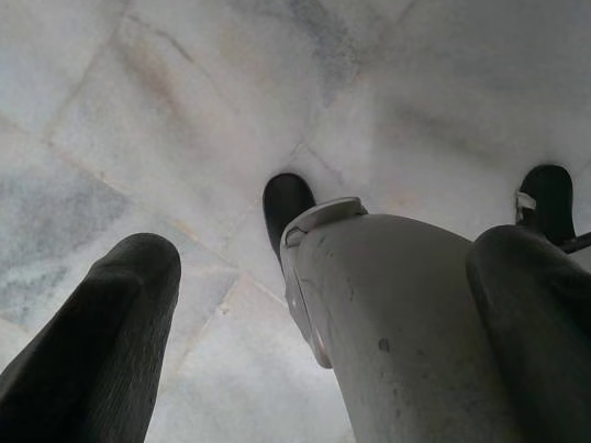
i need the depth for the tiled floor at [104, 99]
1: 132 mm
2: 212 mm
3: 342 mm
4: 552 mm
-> 4: 552 mm
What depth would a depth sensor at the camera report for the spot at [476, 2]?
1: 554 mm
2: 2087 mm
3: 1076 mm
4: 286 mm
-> 1: 554 mm
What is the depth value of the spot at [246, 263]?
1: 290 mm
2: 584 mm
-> 2: 584 mm
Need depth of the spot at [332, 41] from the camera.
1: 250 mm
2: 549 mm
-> 2: 549 mm
